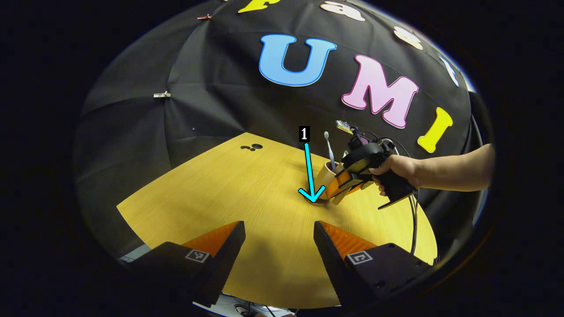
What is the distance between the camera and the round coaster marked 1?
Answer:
It's about 401 mm away.
